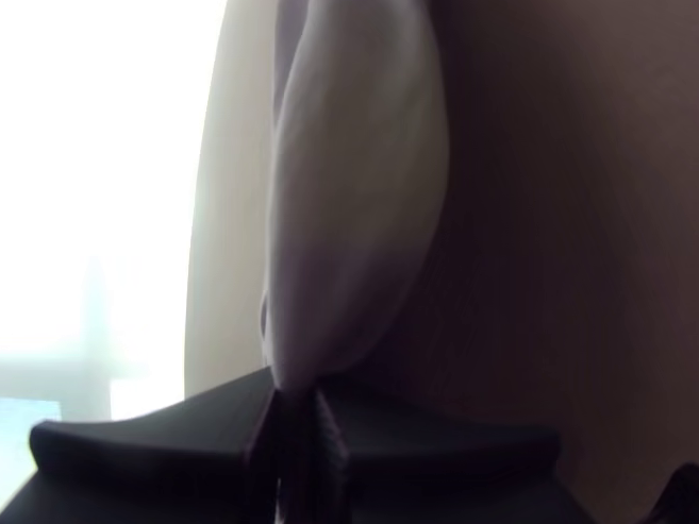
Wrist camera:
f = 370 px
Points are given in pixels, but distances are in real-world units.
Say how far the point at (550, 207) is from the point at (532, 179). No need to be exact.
Around 12 millimeters, point to point.
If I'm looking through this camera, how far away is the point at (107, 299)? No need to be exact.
581 millimeters or so.
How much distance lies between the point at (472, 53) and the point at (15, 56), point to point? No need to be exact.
I get 903 millimeters.
